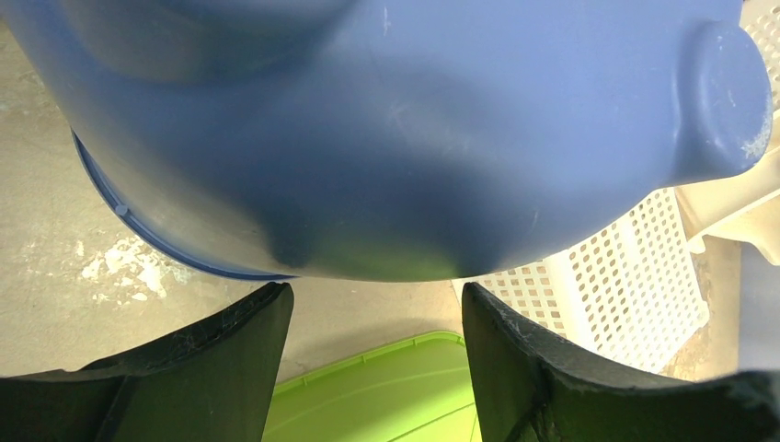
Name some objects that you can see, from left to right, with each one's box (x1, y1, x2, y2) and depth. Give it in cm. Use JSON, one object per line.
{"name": "blue plastic tub", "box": [0, 0, 772, 281], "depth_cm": 6.1}
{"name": "green plastic lid", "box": [263, 332, 481, 442], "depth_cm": 29.1}
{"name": "white perforated plastic basket", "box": [453, 189, 709, 373], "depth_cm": 35.8}

